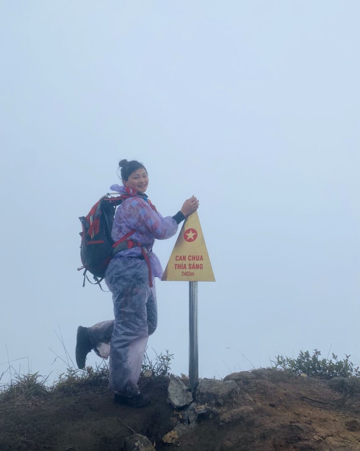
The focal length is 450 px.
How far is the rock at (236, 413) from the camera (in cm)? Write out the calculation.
Endpoints: (219, 420), (253, 409)
Real span: about 30.8 cm
Span in pixels = sqrt((253 - 219)^2 + (420 - 409)^2) = 36 px
Distance from the camera = focal length * real span / span in pixels = 450 * 30.8 / 36 = 385.0 cm
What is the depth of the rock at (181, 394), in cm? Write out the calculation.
Endpoints: (177, 376), (177, 409)
Real span: about 30.8 cm
Span in pixels = 409 - 376 = 33 px
Distance from the camera = focal length * real span / span in pixels = 450 * 30.8 / 33 = 420.0 cm
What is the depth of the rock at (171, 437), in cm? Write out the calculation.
Endpoints: (162, 437), (179, 437)
Real span: about 14.7 cm
Span in pixels = 179 - 162 = 17 px
Distance from the camera = focal length * real span / span in pixels = 450 * 14.7 / 17 = 389.1 cm
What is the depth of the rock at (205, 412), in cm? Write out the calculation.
Endpoints: (196, 413), (219, 413)
Real span: about 21.0 cm
Span in pixels = 219 - 196 = 23 px
Distance from the camera = focal length * real span / span in pixels = 450 * 21.0 / 23 = 410.9 cm
